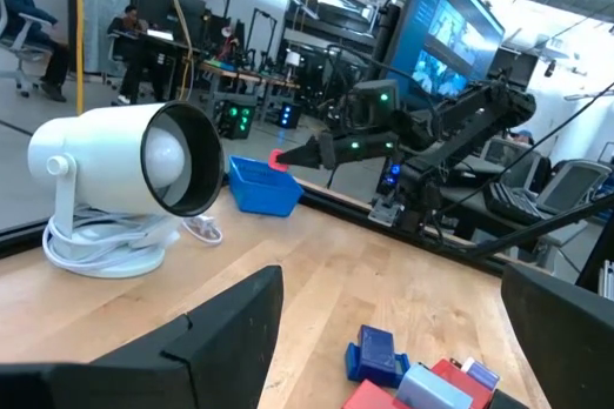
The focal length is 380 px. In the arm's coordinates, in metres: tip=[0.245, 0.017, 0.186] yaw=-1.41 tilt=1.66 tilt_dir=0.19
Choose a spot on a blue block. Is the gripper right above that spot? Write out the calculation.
Blue block: pixel (374, 364)
Where the gripper would land: below the picture
Error right in the picture ≈ 0.060 m
Error up in the picture ≈ 0.188 m
Picture right, in the arm's axes = (cos(yaw), sin(yaw)) = (cos(-1.41), sin(-1.41)) = (0.160, -0.987)
Picture up, in the arm's axes = (-sin(yaw), cos(yaw)) = (0.987, 0.160)
Move = error right × picture right + error up × picture up = 0.060 × (0.160, -0.987) + 0.188 × (0.987, 0.160) = (0.195, -0.029) m
Target = tip + move = (0.245, 0.017) + (0.195, -0.029) = (0.440, -0.012) m
Length of the move = √(0.195² + (-0.029)²) = 0.197 m
Lined up (within 0.02 m)? 0.197 ≥ 0.02, so no
